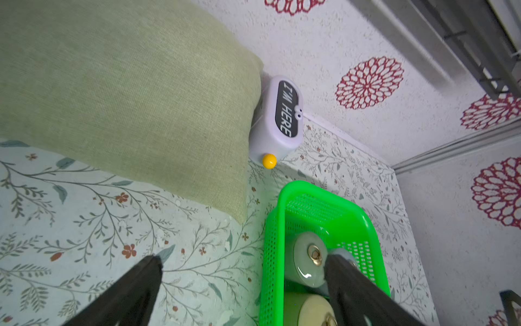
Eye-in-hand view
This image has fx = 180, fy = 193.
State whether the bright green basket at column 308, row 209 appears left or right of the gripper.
right
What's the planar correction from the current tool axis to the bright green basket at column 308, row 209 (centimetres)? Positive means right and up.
(12.8, -17.9)
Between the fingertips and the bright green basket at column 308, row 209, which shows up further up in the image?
the bright green basket at column 308, row 209
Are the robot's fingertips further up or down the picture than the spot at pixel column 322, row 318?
up
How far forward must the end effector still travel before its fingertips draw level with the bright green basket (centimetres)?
24.6
